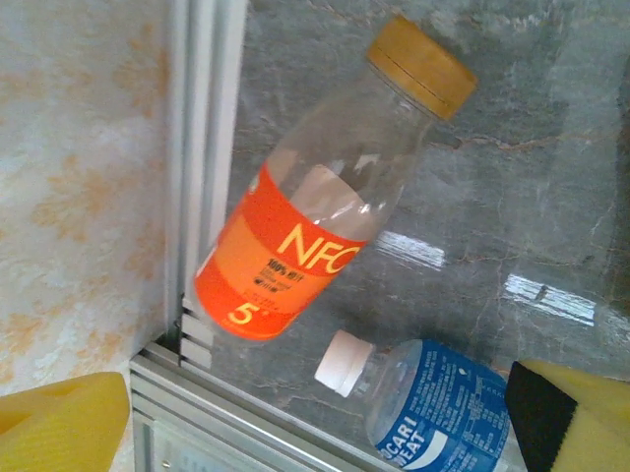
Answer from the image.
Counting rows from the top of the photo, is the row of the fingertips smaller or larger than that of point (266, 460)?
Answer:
smaller
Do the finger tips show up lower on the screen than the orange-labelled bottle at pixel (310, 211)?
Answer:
yes
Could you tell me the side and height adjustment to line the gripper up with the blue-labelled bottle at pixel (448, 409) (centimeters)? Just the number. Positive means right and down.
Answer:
6.0, 7.4
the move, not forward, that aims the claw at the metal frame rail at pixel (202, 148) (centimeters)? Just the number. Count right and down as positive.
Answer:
-7.1, -1.7
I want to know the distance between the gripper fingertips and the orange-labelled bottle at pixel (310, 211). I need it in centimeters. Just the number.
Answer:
7.2
